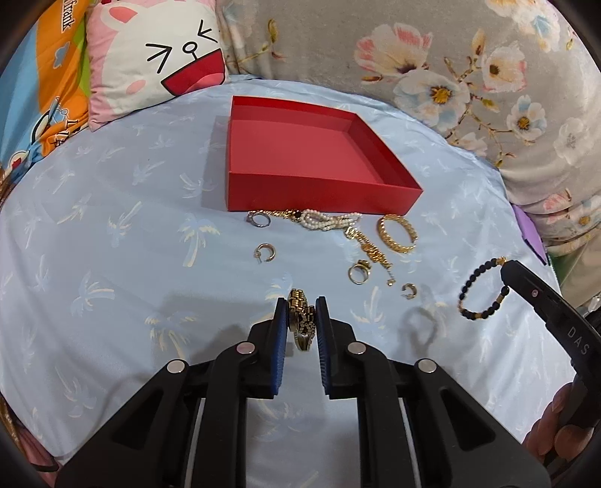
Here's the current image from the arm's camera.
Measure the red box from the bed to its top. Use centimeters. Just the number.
4.9
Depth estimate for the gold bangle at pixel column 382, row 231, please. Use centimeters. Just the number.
26.7
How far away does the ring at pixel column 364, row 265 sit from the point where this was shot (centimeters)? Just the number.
22.6
